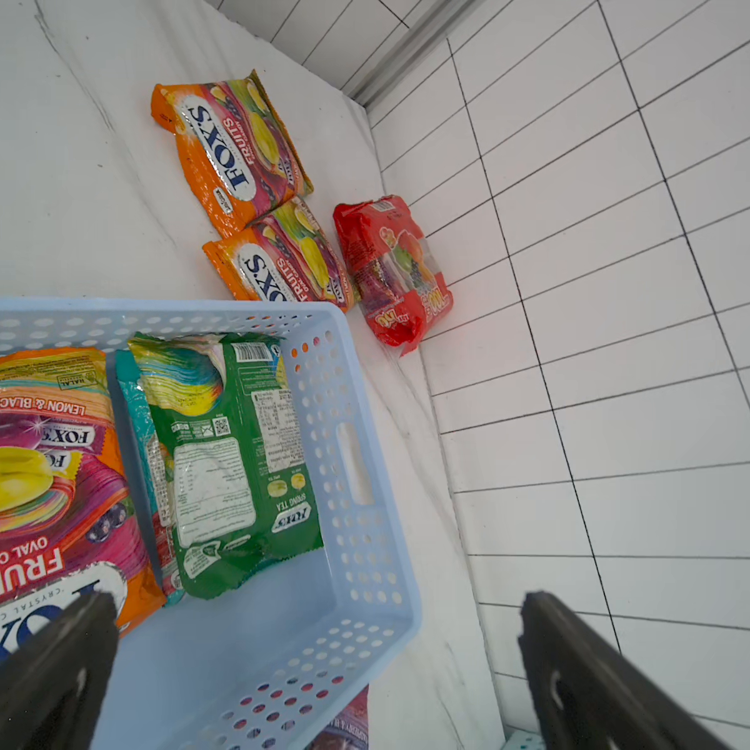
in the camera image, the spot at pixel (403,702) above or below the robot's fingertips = below
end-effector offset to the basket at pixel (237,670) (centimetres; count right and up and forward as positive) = [-6.0, -22.7, 12.1]
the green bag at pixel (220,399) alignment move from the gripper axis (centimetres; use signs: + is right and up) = [-7.4, -6.6]
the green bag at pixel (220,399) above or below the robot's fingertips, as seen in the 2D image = above
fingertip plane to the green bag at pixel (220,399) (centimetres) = 20.7
